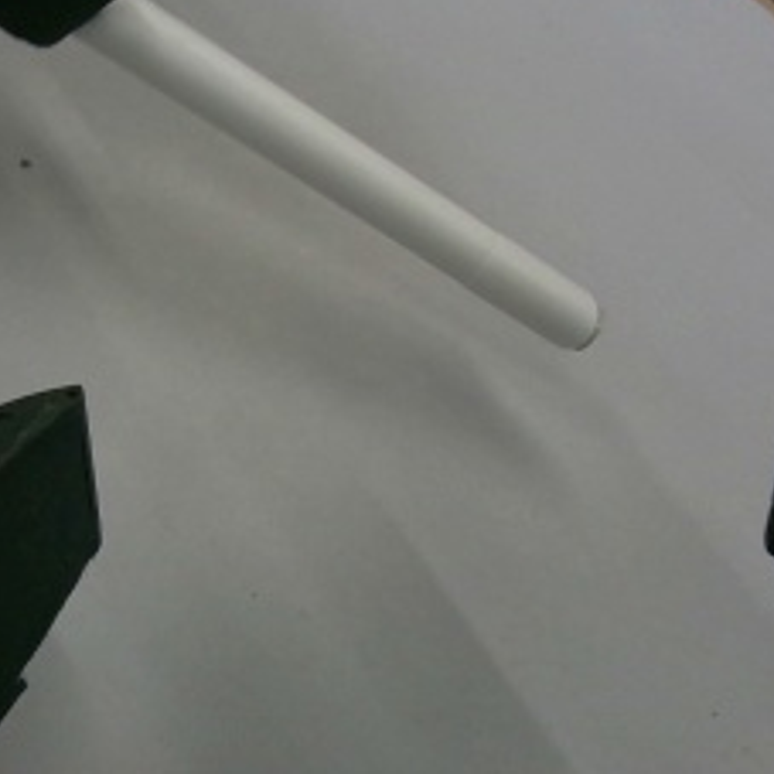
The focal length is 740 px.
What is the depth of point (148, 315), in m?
0.154
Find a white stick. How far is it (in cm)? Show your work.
Location: (134, 32)
Endpoints: (102, 12), (596, 329)
Size in the image = sqrt((596 - 102)^2 + (329 - 12)^2) = 587 px
True size ≈ 10.9 cm
Distance from the camera = focal length * true size / size in the image = 740 * 10.9 / 587 = 13.7 cm
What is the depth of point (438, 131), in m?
0.227
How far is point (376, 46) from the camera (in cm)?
24.4
